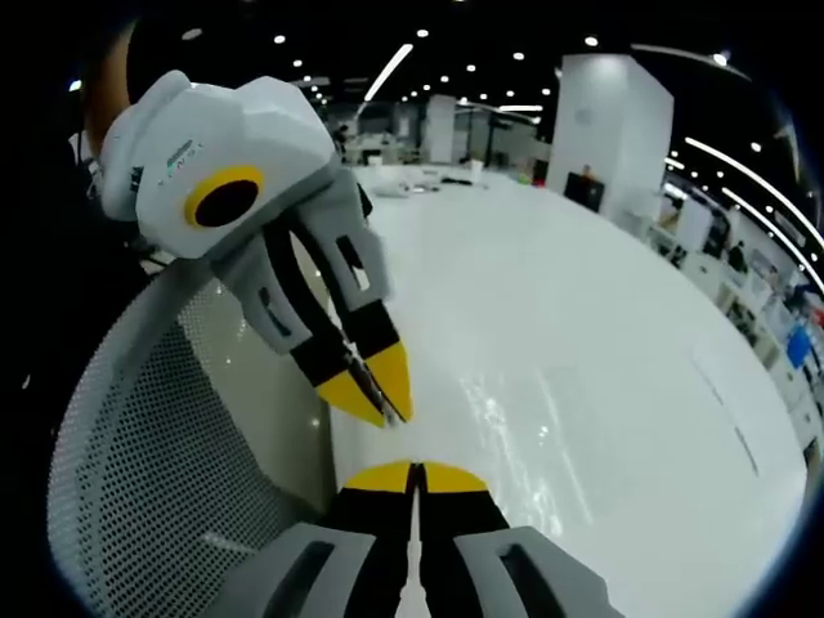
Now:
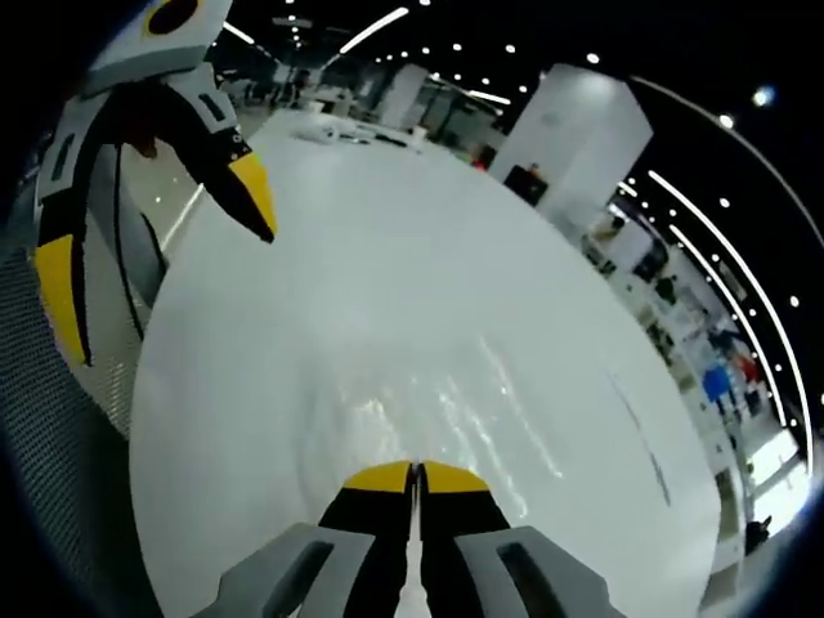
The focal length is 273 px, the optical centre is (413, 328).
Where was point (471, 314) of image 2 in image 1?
[571, 324]
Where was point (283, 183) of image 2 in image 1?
[389, 240]
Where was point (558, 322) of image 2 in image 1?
[639, 317]
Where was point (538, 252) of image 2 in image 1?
[612, 258]
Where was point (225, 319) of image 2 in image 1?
hidden
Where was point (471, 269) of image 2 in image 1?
[562, 287]
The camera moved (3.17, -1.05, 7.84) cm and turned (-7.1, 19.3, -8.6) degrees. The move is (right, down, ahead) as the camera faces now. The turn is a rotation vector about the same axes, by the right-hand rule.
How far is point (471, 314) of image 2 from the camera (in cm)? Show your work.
Match in image 1: (571, 324)
Lens distortion: too large to triangulate
Depth by eye ≈ 30.3 cm
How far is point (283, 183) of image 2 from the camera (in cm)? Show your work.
Match in image 1: (389, 240)
Lens distortion: too large to triangulate
Depth by eye ≈ 34.3 cm
